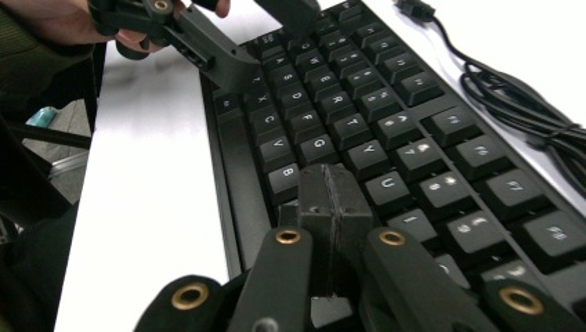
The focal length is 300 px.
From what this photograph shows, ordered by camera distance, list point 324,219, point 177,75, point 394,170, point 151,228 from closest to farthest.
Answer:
point 324,219 < point 394,170 < point 151,228 < point 177,75

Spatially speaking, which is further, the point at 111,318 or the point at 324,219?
the point at 111,318

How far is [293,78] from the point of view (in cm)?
18.0

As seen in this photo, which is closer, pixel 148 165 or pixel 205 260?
pixel 205 260

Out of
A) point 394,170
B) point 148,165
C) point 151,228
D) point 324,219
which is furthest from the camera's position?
point 148,165

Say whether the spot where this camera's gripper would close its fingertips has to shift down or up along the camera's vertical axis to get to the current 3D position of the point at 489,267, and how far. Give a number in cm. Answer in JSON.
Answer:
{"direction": "down", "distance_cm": 2.7}

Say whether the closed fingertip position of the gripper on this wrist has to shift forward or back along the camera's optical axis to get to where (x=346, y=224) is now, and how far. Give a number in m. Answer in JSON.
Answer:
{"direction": "back", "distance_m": 0.044}

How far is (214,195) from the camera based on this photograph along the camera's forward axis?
0.539 feet

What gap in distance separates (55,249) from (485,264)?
12.35 inches

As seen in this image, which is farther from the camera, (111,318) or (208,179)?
(208,179)

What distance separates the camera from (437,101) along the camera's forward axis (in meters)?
0.146

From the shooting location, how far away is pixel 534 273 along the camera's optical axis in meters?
0.097

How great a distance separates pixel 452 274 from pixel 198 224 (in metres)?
0.117

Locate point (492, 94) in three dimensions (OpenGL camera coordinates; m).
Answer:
(0.100, 0.036, -0.150)

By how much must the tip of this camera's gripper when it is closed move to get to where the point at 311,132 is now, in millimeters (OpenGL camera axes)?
(1, 24, -40)

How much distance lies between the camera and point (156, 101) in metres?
0.228

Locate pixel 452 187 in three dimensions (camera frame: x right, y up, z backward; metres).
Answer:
(0.062, -0.008, -0.117)

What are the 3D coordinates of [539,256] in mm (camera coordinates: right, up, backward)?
(81, -30, -98)

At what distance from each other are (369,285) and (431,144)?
0.289ft

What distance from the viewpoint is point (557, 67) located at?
166 mm

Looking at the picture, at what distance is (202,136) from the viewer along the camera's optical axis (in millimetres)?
194

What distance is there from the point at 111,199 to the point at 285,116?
0.382ft

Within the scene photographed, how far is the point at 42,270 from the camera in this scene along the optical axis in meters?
0.242

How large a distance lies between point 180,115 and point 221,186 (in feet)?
0.290

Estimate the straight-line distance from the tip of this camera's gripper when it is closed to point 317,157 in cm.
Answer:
3.2

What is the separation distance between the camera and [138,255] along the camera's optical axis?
153mm

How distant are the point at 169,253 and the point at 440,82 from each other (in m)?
0.162
